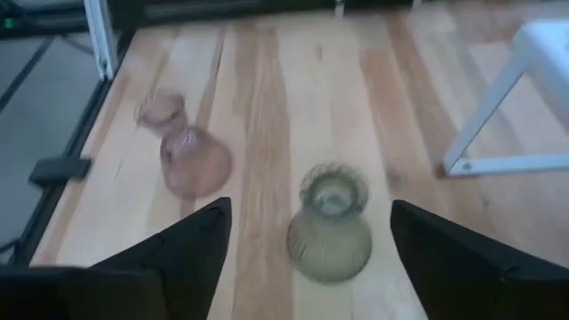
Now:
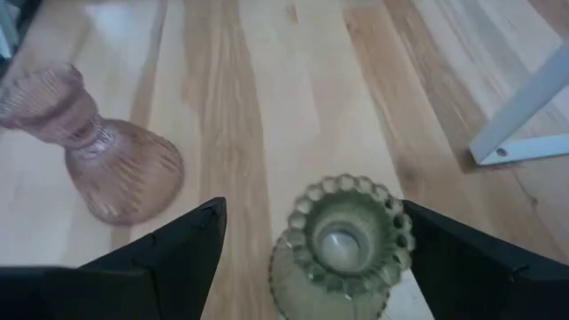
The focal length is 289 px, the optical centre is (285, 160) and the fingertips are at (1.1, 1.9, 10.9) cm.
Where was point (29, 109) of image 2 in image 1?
[152, 116]
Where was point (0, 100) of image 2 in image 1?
[138, 110]
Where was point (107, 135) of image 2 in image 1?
[188, 136]
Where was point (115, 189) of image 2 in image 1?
[186, 173]
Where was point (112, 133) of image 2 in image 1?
[191, 135]
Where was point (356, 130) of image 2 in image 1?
[359, 143]
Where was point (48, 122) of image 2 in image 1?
[163, 124]
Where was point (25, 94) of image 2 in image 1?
[149, 106]
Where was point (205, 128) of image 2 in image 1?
[249, 135]
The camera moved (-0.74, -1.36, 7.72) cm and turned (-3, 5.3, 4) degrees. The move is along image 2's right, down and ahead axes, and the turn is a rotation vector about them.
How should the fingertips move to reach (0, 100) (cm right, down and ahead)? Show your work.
In image 1: (138, 110)
Lens distortion: small
Without the rotation = (138, 110) rotated by (3, -5.3, -4) degrees = (97, 103)
Shift in x = 97 - 0 = 97 px
Pixels from centre = 97 - 285 = -188 px
Depth = (focal length × move right - pixels from centre × move ahead) / shift = (289 × (-0.74) - (-188) × 7.72) / 97 = (-213.86 - (-1451.36)) / 97 = 1237.5 / 97 = 12.8 cm
Right of the camera = (x - centre x) × depth / focal length = (0 - 285) × 12.8 / 289 = -12.6 cm
Down from the camera = (y - centre y) × depth / focal length = (100 - 160) × 12.8 / 289 = -2.7 cm
Offset = (right, down, depth) - fingertips = (-12.6, -2.7, 12.8) - (1.1, 1.9, 10.9) = (-13.7, -4.6, 1.9) cm
Is that point where the fingertips would close? no
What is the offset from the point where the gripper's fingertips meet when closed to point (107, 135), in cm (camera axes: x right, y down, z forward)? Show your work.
In image 1: (188, 136)
Lens distortion: small
Without the rotation = (188, 136) rotated by (3, -5.3, -4) degrees = (155, 128)
Shift in x = 155 - 107 = 48 px
Pixels from centre = 155 - 285 = -130 px
Depth = (focal length × move right - pixels from centre × move ahead) / shift = (289 × (-0.74) - (-130) × 7.72) / 48 = (-213.86 - (-1003.6)) / 48 = 789.74 / 48 = 16.5 cm
Right of the camera = (x - centre x) × depth / focal length = (107 - 285) × 16.5 / 289 = -10.2 cm
Down from the camera = (y - centre y) × depth / focal length = (135 - 160) × 16.5 / 289 = -1.4 cm
Offset = (right, down, depth) - fingertips = (-10.2, -1.4, 16.5) - (1.1, 1.9, 10.9) = (-11.3, -3.3, 5.6) cm
Is that point where the fingertips would close? no
